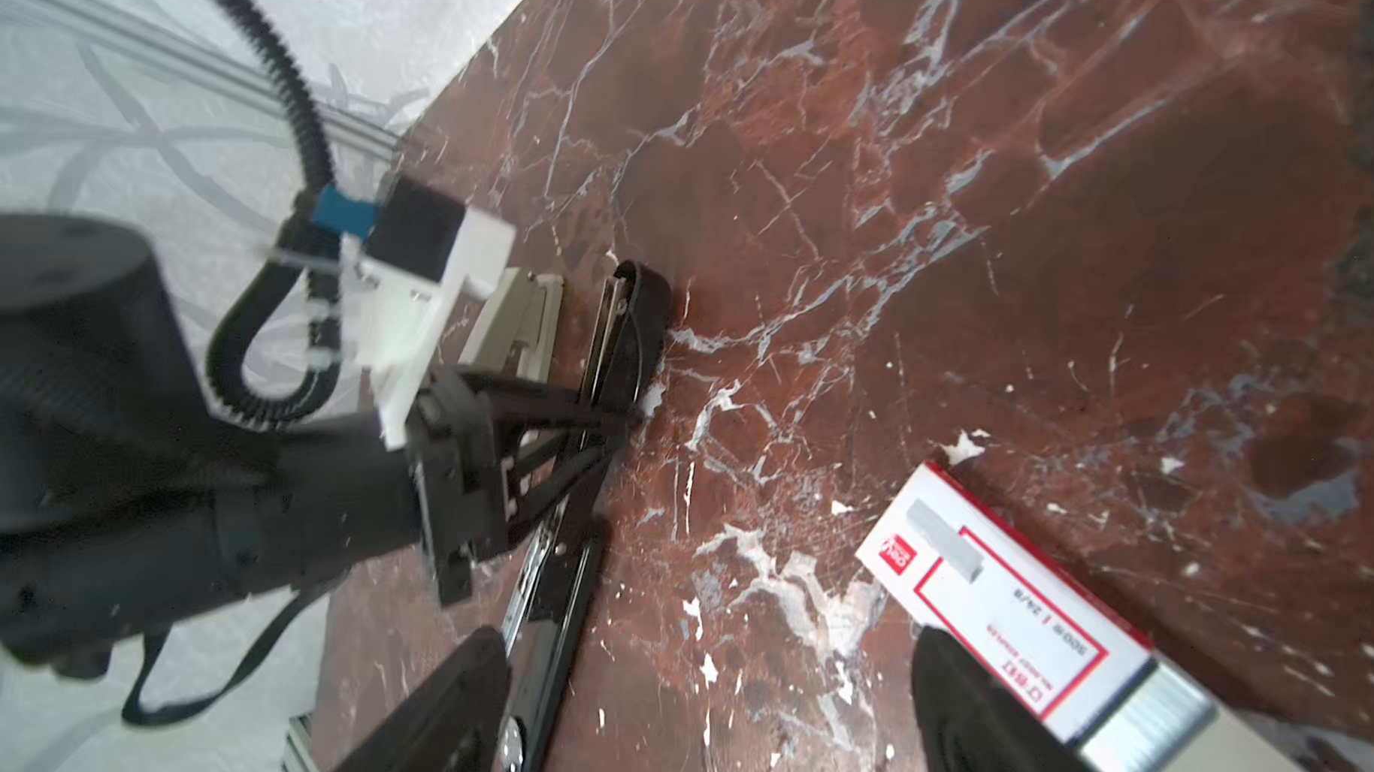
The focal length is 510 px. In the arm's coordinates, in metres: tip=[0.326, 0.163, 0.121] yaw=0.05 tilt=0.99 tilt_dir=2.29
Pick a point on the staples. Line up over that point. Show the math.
Staples: at (1008, 602)
Spot straight below the gripper: (909, 582)
Gap right in the picture ≈ 0.029 m
Gap up in the picture ≈ -0.002 m
Picture right, in the arm's axes = (cos(yaw), sin(yaw)) = (cos(0.05), sin(0.05)) = (0.999, 0.050)
Picture up, in the arm's axes = (-sin(yaw), cos(yaw)) = (-0.050, 0.999)
Move = gap right × picture right + gap up × picture up = 0.029 × (0.999, 0.050) + (-0.002) × (-0.050, 0.999) = (0.029, -0.001) m
New position = tip + move = (0.326, 0.163) + (0.029, -0.001) = (0.355, 0.162) m
Length of the move = √(0.029² + (-0.001)²) = 0.029 m
Lined up to begin with (within 0.02 m)? 0.029 ≥ 0.02, so no
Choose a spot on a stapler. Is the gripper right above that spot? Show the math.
Stapler: at (558, 640)
Spot straight below the gripper: (909, 582)
Gap right in the picture ≈ -0.197 m
Gap up in the picture ≈ -0.045 m
Picture right, in the arm's axes = (cos(yaw), sin(yaw)) = (cos(0.05), sin(0.05)) = (0.999, 0.050)
Picture up, in the arm's axes = (-sin(yaw), cos(yaw)) = (-0.050, 0.999)
Move = gap right × picture right + gap up × picture up = -0.197 × (0.999, 0.050) + (-0.045) × (-0.050, 0.999) = (-0.195, -0.055) m
New position = tip + move = (0.326, 0.163) + (-0.195, -0.055) = (0.131, 0.108) m
Length of the move = √((-0.195)² + (-0.055)²) = 0.203 m
Lined up (within 0.02 m)? 0.203 ≥ 0.02, so no
